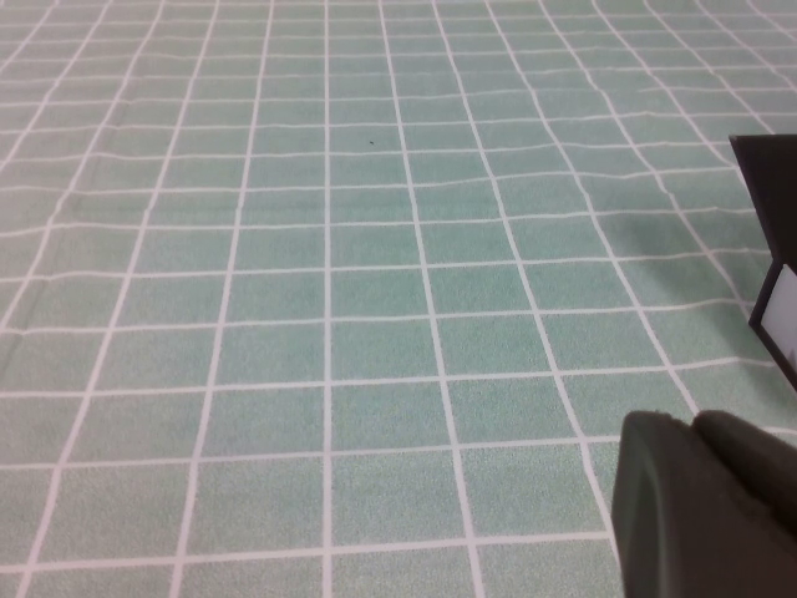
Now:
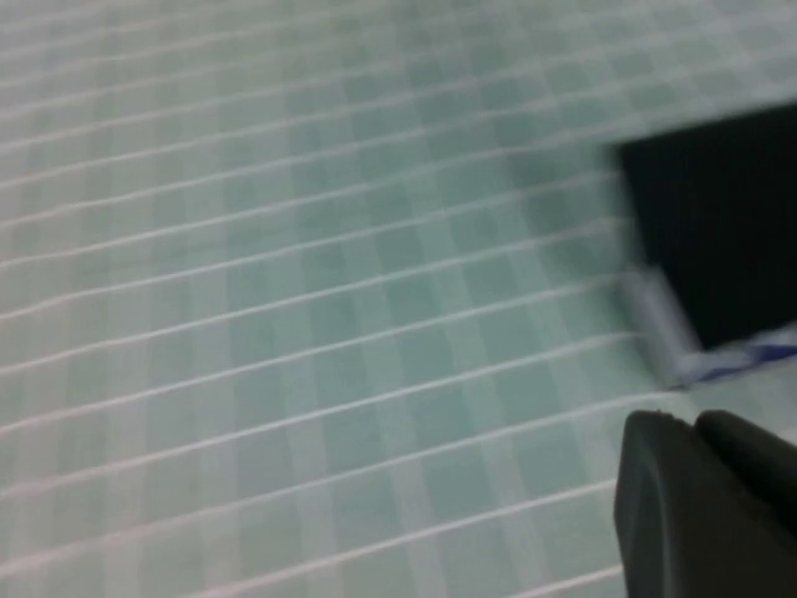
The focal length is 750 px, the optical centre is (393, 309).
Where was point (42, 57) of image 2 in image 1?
[113, 49]
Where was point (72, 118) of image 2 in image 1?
[125, 93]
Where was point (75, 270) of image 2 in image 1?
[78, 207]
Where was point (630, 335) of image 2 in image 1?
[751, 361]
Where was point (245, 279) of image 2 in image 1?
[272, 242]
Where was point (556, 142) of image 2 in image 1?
[655, 176]
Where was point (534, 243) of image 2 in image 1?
[626, 257]
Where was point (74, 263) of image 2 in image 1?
[79, 201]
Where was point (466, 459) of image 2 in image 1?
[520, 462]
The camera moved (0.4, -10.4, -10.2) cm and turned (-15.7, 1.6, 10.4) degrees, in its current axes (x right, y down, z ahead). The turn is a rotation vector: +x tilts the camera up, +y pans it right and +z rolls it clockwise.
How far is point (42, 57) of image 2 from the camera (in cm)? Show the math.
In image 1: (113, 49)
Lens distortion: small
Corrected for the turn = (113, 49) rotated by (15.7, -1.6, -10.4) degrees = (-22, -147)
Parallax in y = -147 - 57 = -204 px
Pixels from centre = -147 - 309 = -456 px
Depth = (focal length * move down - pixels from centre * move ahead) / parallax = (750 * (-10.4) - (-456) * (-10.2)) / (-204) = (-7800 - 4651.2) / (-204) = -12451.2 / (-204) = 61.0 cm
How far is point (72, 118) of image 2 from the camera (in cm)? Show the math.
In image 1: (125, 93)
Lens distortion: small
Corrected for the turn = (125, 93) rotated by (15.7, -1.6, -10.4) degrees = (8, -94)
Parallax in y = -94 - 118 = -212 px
Pixels from centre = -94 - 309 = -403 px
Depth = (focal length * move down - pixels from centre * move ahead) / parallax = (750 * (-10.4) - (-403) * (-10.2)) / (-212) = (-7800 - 4110.6) / (-212) = -11910.6 / (-212) = 56.2 cm
